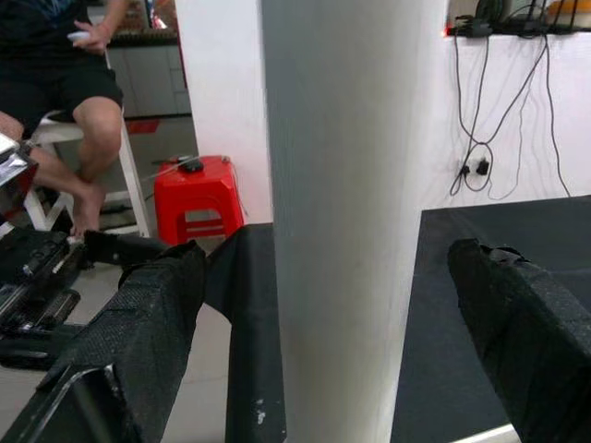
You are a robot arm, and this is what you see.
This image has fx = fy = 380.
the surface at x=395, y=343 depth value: 4.1 in.
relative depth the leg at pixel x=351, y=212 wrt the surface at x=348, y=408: -1.0 in.
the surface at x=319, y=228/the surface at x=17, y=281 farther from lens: The surface at x=17, y=281.
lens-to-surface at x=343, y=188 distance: 3.0 in.
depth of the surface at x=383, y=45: 2.6 in.
